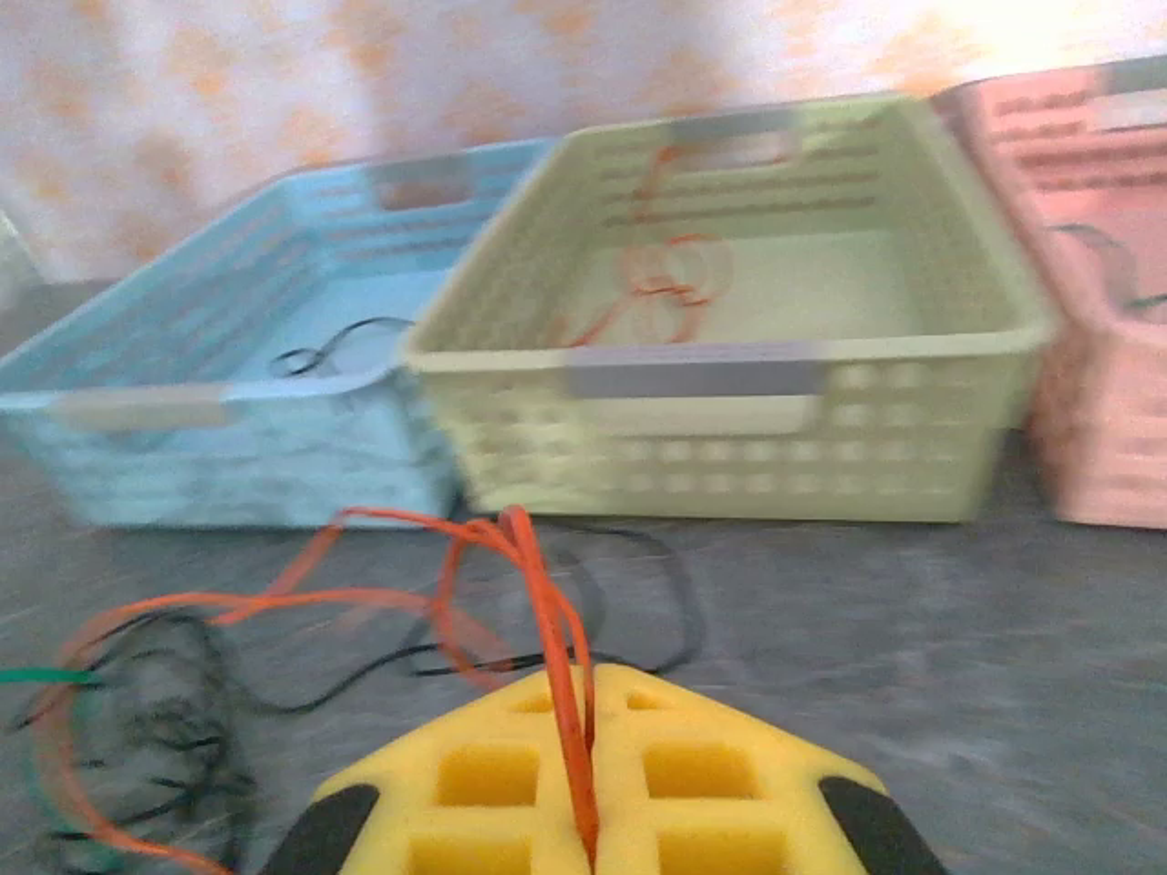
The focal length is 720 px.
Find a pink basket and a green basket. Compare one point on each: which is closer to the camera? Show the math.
Pink basket: pixel (1067, 144), depth ≈ 40.4 cm
Green basket: pixel (848, 387), depth ≈ 21.6 cm
Depths: 21.6 < 40.4
Closer to the camera: green basket
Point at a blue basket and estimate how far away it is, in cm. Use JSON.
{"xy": [155, 401], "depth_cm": 26.1}
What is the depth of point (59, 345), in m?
0.340
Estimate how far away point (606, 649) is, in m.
0.241
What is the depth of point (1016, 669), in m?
0.209
